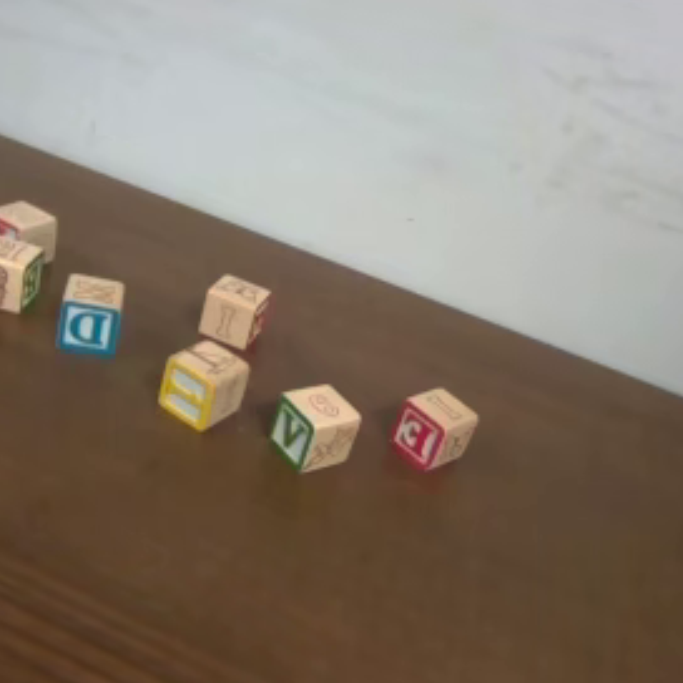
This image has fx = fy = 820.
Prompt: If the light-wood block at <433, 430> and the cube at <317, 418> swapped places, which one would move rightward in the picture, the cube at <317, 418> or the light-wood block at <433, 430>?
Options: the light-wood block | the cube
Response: the cube

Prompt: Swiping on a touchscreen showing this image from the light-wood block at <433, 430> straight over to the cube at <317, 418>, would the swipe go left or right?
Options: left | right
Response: left

